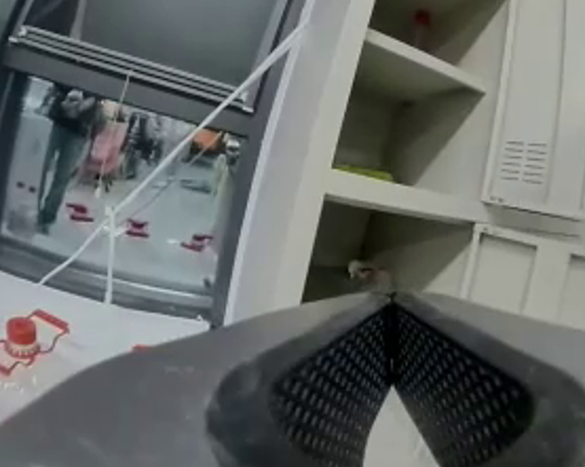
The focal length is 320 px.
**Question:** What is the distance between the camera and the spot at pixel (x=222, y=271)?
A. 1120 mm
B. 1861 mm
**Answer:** A

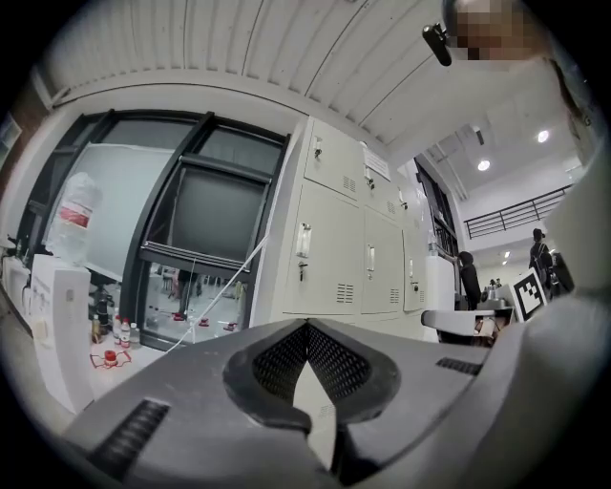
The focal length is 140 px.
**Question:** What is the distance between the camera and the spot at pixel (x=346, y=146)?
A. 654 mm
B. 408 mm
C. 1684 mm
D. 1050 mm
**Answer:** A

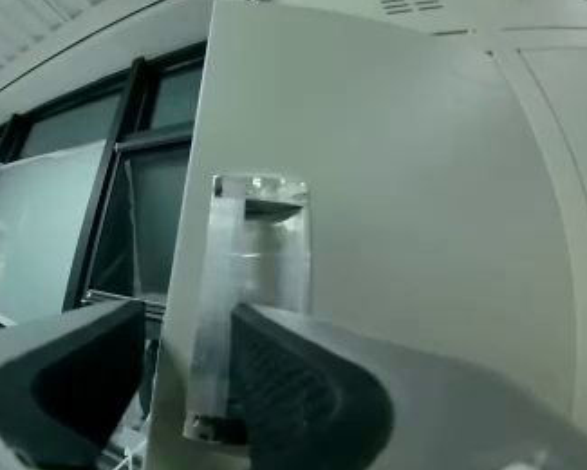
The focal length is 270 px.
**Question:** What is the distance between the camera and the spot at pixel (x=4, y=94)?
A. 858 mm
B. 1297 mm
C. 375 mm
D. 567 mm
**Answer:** B

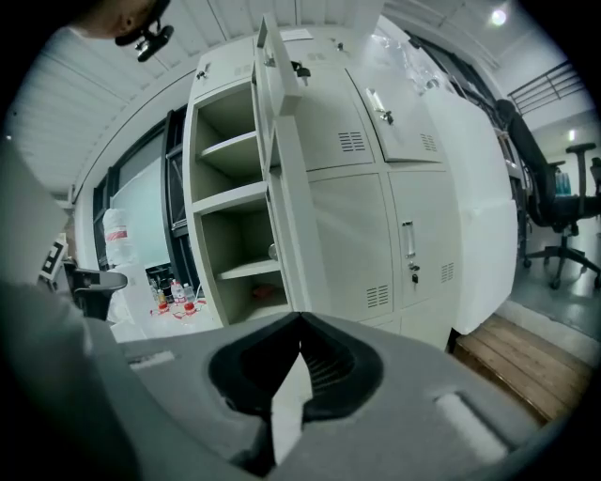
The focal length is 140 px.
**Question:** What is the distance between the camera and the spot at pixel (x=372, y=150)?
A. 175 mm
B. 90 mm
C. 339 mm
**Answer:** C

